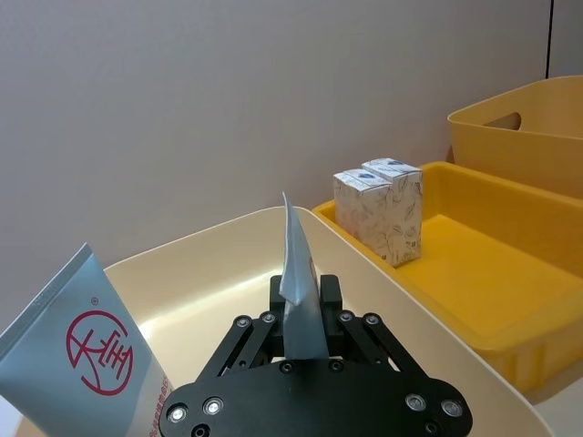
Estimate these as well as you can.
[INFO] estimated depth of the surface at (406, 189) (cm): 34.3
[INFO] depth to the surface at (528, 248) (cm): 34.4
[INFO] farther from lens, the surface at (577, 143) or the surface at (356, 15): surface at (356, 15)
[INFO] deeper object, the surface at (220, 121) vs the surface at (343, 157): surface at (343, 157)
